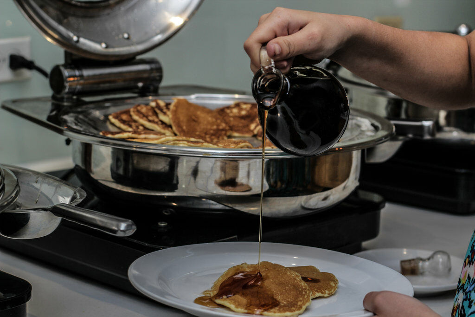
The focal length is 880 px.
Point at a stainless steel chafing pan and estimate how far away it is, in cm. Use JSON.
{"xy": [216, 165], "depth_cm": 105.1}
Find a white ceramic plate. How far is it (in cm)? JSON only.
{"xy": [416, 280], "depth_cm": 113.2}
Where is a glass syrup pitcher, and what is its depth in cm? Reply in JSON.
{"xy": [300, 106], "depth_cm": 93.1}
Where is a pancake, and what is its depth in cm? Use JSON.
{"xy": [165, 139], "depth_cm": 118.4}
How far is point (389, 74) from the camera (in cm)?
106.4
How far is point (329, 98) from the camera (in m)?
0.944
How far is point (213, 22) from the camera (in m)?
1.760
